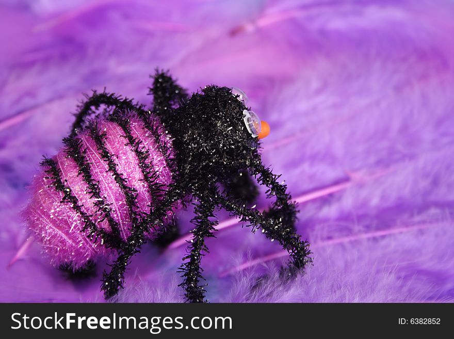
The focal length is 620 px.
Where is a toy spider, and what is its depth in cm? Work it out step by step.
Pixel: (155, 180)
Edges: (31, 199), (266, 168)
Size in pixels = √((266 - 31)² + (199 - 168)²) = 237 px
Physical size ≈ 7.0 cm
Depth = focal length · physical size / size in pixels = 620 · 7.0 / 237 = 18.3 cm
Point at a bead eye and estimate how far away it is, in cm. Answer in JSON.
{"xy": [252, 123], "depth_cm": 18.7}
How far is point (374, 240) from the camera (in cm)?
21.0
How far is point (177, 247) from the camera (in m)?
0.21
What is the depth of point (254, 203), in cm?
22.3
